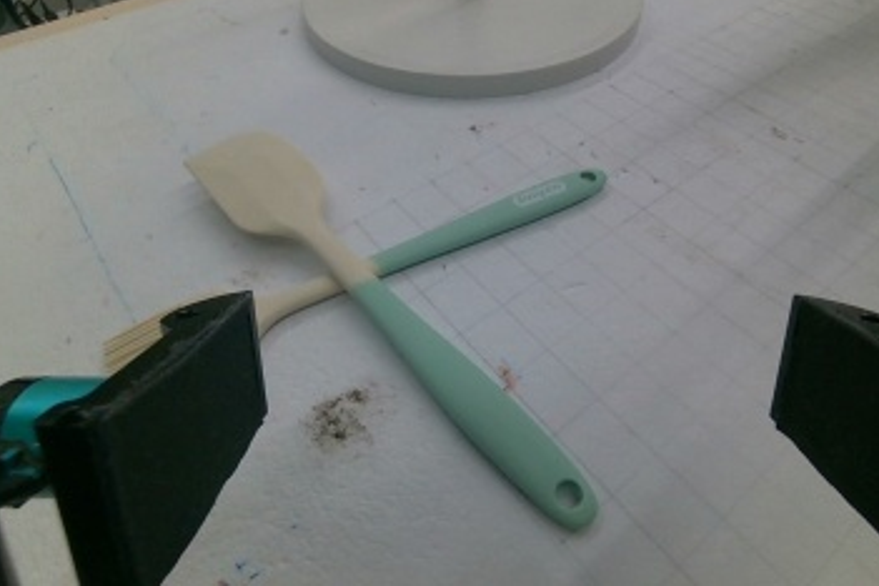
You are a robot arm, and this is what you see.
<question>To drag the teal handle located at (497, 426) across to the spatula located at (254, 171), does it go up or down in the image?</question>
<answer>Up.</answer>
<question>Assess: is the teal handle located at (497, 426) narrow enough for a finger spread of 44 mm? Write 1 for yes and 0 for no.</question>
<answer>1</answer>
<question>Left or right: which way does the teal handle located at (497, 426) travel to reach the spatula located at (254, 171) in this shot?</question>
<answer>Left.</answer>
